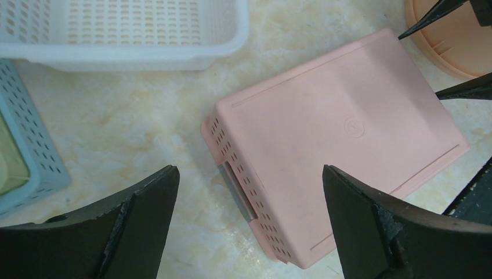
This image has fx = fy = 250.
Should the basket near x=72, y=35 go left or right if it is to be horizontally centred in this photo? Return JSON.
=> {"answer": "right"}
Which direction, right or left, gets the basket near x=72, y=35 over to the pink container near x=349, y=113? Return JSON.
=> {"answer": "right"}
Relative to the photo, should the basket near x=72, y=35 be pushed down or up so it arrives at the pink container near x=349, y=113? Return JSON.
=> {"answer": "down"}
